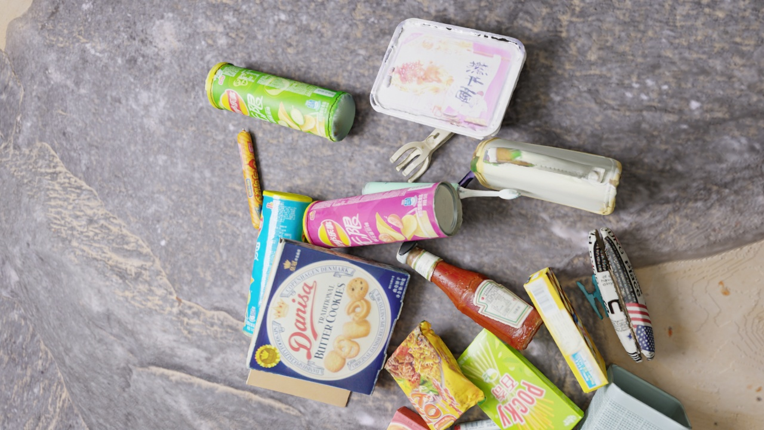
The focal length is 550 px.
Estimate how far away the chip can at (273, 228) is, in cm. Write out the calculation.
Edges: (271, 190), (249, 336)
True span parallel to the image plane ≈ 21.6 cm
Span in the image = √((271 - 249)² + (336 - 190)²) = 148 px
Distance = focal length · true span / span in the image = 550 · 21.6 / 148 = 80.3 cm
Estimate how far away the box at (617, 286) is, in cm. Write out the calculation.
Edges: (600, 228), (648, 360)
True span parallel to the image plane ≈ 16.6 cm
Span in the image = √((648 - 600)² + (360 - 228)²) = 140 px
Distance = focal length · true span / span in the image = 550 · 16.6 / 140 = 65.2 cm
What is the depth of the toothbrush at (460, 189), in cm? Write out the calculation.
Edges: (363, 187), (520, 193)
True span parallel to the image plane ≈ 20.5 cm
Span in the image = √((520 - 363)² + (193 - 187)²) = 157 px
Distance = focal length · true span / span in the image = 550 · 20.5 / 157 = 71.8 cm
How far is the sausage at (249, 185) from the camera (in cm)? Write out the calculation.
Edges: (242, 129), (259, 227)
True span parallel to the image plane ≈ 15.4 cm
Span in the image = √((259 - 242)² + (227 - 129)²) = 99 px
Distance = focal length · true span / span in the image = 550 · 15.4 / 99 = 85.6 cm
